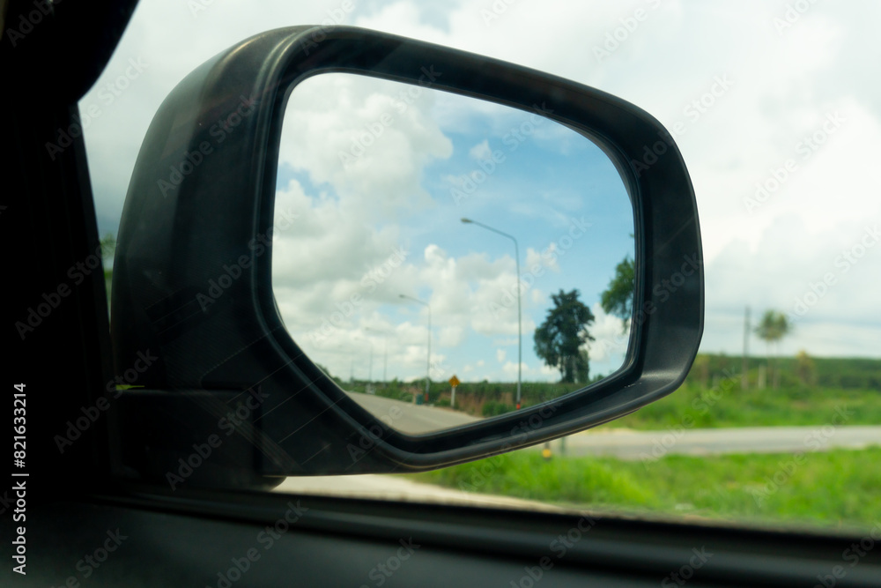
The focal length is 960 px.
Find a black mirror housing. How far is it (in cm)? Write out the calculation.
Position in the image: (235, 300)
Endpoints: (112, 300), (698, 225)
Apparent span = sqrt((698 - 112)**2 + (300 - 225)**2) = 591 px
Physical span ~ 24.0 cm
Distance = focal length * physical span / apparent span = 960 * 24.0 / 591 = 39.0 cm
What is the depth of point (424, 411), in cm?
42.8
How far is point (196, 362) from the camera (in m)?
0.375
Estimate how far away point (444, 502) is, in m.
0.544
